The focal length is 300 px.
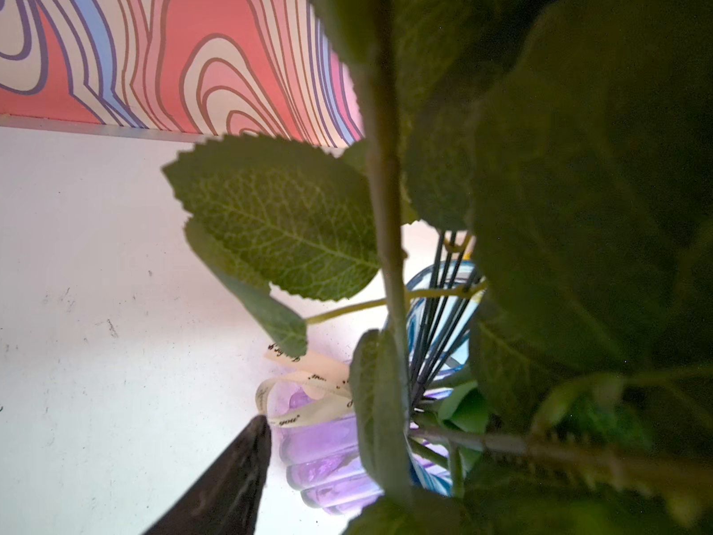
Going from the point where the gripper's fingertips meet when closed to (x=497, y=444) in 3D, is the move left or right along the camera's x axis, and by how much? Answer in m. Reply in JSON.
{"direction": "right", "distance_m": 0.027}

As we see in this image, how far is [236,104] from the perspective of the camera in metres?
0.399

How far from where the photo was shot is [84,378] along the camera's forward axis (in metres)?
0.247

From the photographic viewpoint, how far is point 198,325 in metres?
0.291

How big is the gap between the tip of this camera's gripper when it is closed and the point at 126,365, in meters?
0.255

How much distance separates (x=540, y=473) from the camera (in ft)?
0.192

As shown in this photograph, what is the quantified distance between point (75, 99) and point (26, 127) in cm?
5.4

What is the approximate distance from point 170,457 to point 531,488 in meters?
0.272

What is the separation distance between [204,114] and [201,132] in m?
0.026

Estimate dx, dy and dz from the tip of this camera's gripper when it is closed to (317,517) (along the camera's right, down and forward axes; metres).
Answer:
(-0.037, 0.145, 0.158)

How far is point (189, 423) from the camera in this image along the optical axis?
0.255 m

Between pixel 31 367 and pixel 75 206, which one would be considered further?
pixel 75 206

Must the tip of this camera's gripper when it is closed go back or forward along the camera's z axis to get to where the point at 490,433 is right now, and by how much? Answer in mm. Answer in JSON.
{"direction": "back", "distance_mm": 21}

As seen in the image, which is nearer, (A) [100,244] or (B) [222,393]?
(B) [222,393]

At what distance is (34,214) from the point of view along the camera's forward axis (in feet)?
0.945

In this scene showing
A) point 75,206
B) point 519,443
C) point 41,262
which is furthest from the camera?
point 75,206

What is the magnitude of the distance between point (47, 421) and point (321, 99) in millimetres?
421

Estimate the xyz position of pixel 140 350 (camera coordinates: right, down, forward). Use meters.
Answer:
(-0.183, 0.066, 0.267)

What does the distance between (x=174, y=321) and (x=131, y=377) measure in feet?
0.166

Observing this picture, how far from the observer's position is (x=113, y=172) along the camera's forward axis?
1.088 feet

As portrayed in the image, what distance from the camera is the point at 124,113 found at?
367 millimetres

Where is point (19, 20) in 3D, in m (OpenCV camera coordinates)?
(-0.298, -0.206, 0.282)

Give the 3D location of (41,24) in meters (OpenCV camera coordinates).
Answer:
(-0.286, -0.208, 0.288)

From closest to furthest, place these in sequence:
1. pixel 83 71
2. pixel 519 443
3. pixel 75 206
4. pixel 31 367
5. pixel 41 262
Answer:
pixel 519 443
pixel 31 367
pixel 41 262
pixel 75 206
pixel 83 71

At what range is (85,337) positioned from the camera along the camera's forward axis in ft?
0.848

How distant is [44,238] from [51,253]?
0.66 inches

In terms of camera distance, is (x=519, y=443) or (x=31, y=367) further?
(x=31, y=367)
